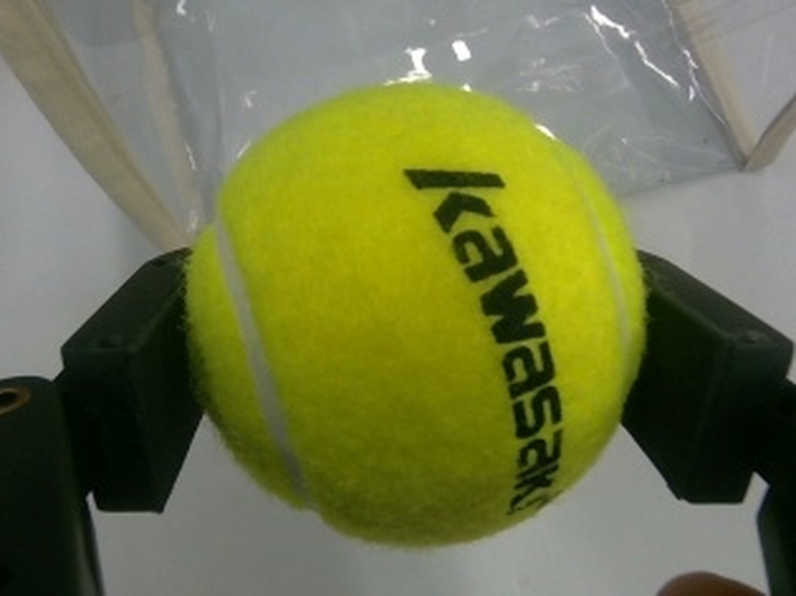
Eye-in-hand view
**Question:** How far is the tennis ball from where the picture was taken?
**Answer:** About 2.4 inches.

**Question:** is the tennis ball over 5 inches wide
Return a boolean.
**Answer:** False

